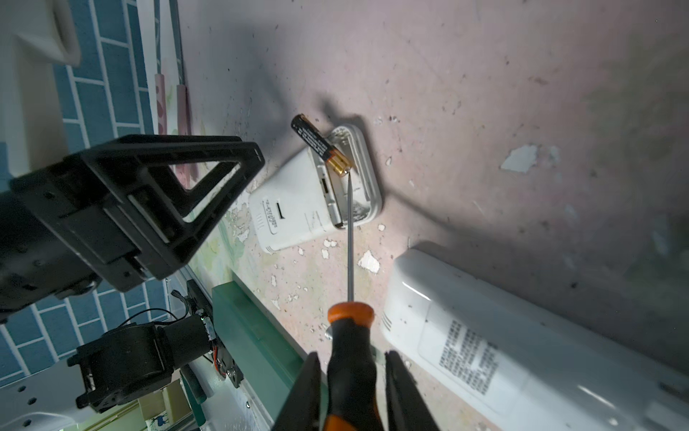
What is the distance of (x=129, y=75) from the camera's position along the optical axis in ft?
1.448

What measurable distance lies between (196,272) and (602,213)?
0.509m

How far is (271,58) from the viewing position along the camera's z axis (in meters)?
0.184

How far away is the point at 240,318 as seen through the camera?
0.268 metres

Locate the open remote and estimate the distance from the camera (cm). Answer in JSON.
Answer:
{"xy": [298, 201], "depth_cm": 16.7}

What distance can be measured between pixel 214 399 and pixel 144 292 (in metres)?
0.308

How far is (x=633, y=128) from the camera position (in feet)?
0.247

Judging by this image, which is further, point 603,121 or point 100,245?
point 100,245

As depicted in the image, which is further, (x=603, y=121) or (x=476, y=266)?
(x=476, y=266)

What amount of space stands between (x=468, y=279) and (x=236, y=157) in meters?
0.144

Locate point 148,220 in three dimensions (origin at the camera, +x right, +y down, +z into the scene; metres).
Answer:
(-0.102, -0.002, 0.122)

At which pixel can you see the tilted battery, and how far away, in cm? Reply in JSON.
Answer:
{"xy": [320, 146], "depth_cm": 13.9}

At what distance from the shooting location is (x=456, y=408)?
13.5cm

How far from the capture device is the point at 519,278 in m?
0.103

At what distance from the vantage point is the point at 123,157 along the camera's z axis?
114mm

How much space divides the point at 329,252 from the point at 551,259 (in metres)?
0.128

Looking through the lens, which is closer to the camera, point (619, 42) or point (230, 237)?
point (619, 42)

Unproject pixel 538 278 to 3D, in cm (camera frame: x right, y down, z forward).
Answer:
(7.6, 2.0, 9.9)

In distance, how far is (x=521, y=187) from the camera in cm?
9.7
